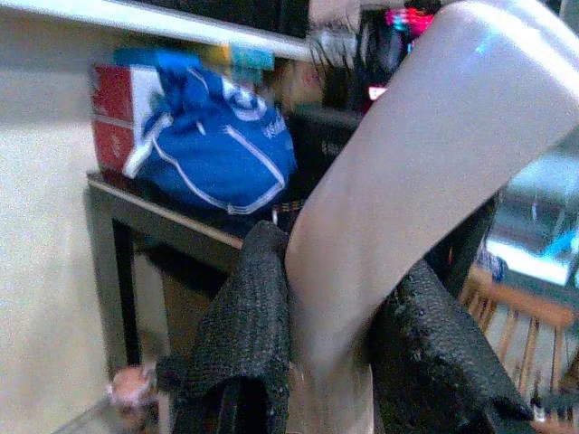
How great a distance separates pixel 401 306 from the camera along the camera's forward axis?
0.209 feet

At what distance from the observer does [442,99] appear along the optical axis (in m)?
0.059

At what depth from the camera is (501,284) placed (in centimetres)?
94.2

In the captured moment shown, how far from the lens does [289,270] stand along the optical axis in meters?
0.074

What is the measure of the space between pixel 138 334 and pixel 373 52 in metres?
0.867

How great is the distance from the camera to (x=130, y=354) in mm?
893

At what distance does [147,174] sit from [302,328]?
0.608m

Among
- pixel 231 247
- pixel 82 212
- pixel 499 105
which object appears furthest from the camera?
pixel 82 212

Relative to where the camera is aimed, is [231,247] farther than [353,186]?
Yes

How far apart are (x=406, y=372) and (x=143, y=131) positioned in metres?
0.691

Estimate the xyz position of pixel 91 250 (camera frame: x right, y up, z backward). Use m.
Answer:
(-0.452, -0.087, -0.834)

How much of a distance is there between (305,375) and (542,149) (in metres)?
0.061

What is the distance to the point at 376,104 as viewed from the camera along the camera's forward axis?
6.5 cm

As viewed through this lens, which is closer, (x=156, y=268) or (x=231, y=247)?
(x=231, y=247)

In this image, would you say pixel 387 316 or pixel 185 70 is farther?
pixel 185 70

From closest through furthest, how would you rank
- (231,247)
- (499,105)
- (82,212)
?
(499,105), (231,247), (82,212)

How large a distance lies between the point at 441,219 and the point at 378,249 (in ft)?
0.038

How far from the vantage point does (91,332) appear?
0.895 meters

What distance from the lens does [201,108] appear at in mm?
615

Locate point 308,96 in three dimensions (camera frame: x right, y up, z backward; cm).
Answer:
(4.9, 30.9, -97.2)

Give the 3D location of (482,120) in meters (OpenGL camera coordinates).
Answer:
(0.031, 0.015, -0.058)

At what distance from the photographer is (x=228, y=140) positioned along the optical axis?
1.941 ft

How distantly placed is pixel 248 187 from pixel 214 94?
0.181 meters
